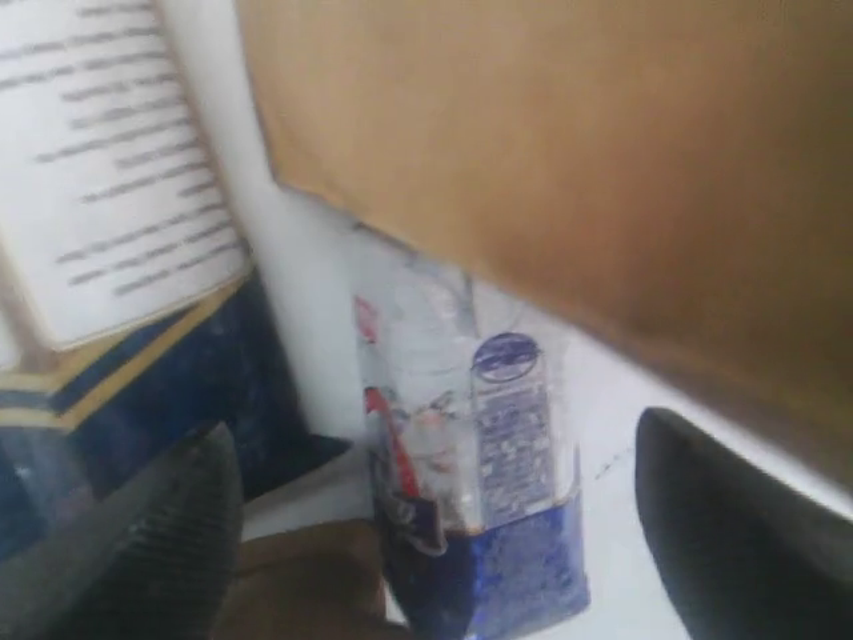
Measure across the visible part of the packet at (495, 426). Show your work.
Actual span ≈ 4.9 cm
Edge pixels: (370, 438), (564, 420)
Span in pixels = sqrt((564 - 370)^2 + (438 - 420)^2) = 195 px
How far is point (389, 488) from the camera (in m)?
0.16
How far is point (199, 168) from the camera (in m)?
0.14
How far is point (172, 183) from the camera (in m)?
0.14
